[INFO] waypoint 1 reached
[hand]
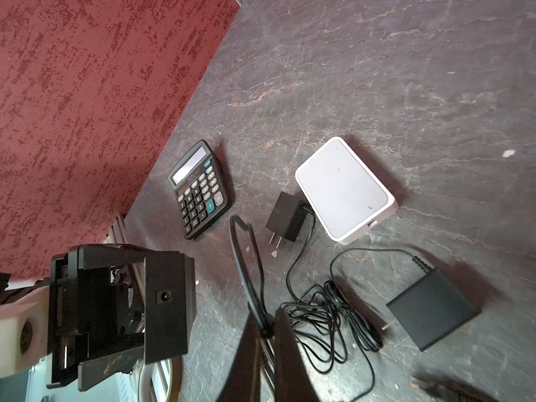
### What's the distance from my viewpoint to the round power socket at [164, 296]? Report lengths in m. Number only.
0.162

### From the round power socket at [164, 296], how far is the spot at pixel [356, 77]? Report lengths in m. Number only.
0.327

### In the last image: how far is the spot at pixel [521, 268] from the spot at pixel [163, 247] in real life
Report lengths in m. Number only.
0.506

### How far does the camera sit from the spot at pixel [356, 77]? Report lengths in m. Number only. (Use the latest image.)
0.305

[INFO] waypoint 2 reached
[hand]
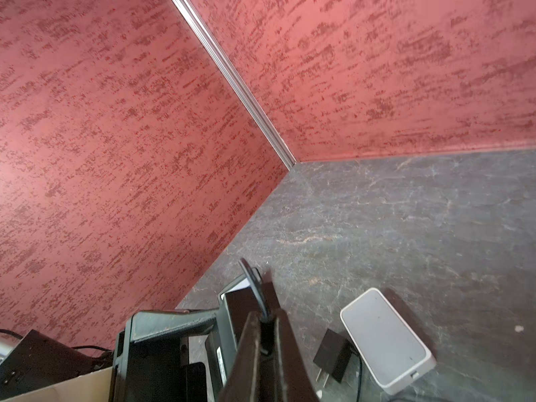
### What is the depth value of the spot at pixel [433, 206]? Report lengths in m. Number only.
0.405

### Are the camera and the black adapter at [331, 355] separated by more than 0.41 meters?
no

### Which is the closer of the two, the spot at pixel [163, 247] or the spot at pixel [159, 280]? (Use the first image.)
spot at pixel [159, 280]

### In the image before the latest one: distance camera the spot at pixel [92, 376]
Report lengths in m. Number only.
0.184

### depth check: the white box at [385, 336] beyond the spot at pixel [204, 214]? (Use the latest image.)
no

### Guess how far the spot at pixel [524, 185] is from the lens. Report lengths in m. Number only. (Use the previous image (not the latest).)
0.178

